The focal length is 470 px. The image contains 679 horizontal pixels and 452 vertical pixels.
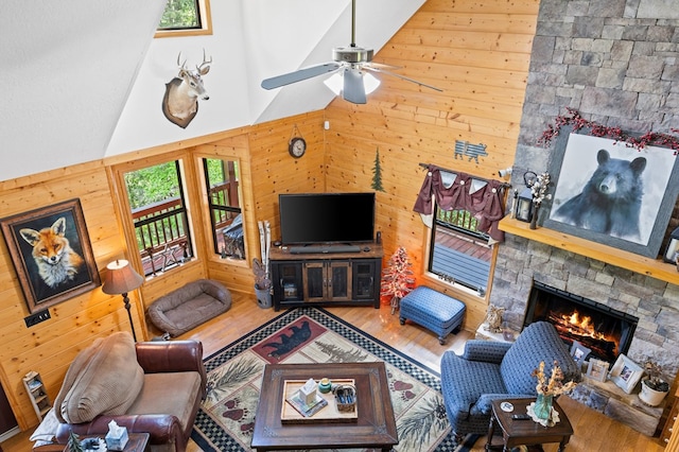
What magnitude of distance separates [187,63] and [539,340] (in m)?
4.32

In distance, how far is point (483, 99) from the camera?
5.24m

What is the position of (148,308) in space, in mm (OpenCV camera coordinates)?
(-2593, 1114, 6379)

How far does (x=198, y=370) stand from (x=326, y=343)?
66.8 inches

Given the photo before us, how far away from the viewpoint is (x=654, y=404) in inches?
180

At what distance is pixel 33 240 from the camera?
452 cm

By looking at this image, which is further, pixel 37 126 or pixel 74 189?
pixel 74 189

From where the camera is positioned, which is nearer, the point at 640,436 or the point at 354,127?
the point at 640,436

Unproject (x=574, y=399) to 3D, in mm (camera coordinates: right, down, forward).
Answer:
(2559, 1889, 5129)

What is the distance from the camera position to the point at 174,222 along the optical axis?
22.2 ft

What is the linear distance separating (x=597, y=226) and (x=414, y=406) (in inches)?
103

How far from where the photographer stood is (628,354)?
4.84 metres

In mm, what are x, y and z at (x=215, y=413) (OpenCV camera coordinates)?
(-1303, 1974, 4965)

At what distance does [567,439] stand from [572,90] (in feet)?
10.3

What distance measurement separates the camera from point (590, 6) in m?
4.17

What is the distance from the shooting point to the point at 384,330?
6.26 meters

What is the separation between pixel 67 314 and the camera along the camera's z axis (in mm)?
4961

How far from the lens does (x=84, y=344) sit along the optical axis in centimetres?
521

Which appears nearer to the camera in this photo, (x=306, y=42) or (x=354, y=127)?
(x=306, y=42)

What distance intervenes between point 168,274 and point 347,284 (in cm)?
255

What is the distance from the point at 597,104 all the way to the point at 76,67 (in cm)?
443

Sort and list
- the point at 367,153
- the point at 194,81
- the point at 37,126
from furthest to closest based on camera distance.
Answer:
1. the point at 367,153
2. the point at 194,81
3. the point at 37,126

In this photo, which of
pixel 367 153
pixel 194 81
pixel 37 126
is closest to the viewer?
pixel 37 126
